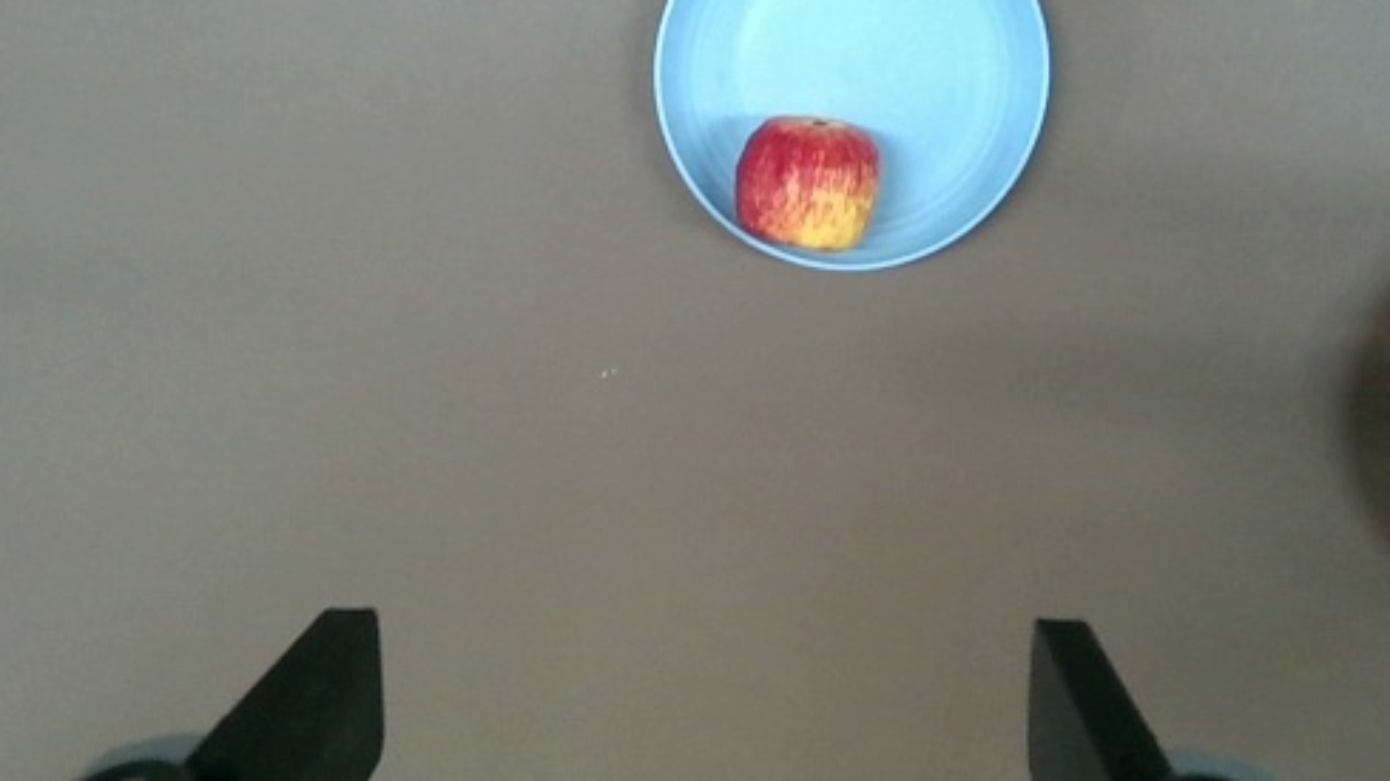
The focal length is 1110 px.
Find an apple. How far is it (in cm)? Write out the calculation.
Location: (808, 180)
Endpoints: (734, 178), (878, 192)
Size in the image = √((878 - 734)² + (192 - 178)²) = 145 px
True size ≈ 7.1 cm
Distance = focal length · true size / size in the image = 1110 · 7.1 / 145 = 54.4 cm
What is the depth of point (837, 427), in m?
0.622
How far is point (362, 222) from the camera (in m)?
0.613
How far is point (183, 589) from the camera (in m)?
0.664
